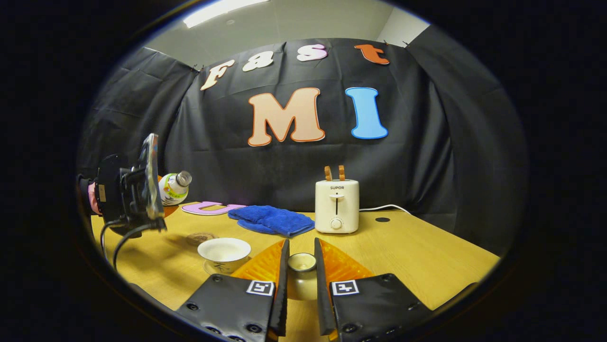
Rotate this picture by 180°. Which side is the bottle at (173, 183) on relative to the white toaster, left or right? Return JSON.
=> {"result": "right"}
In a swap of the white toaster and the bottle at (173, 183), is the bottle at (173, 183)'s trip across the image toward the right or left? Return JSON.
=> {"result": "right"}
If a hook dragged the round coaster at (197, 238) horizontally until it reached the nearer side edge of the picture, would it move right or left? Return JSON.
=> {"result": "left"}
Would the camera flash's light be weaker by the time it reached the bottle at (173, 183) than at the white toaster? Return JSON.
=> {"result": "no"}
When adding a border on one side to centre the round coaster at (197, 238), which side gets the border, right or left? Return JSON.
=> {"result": "left"}
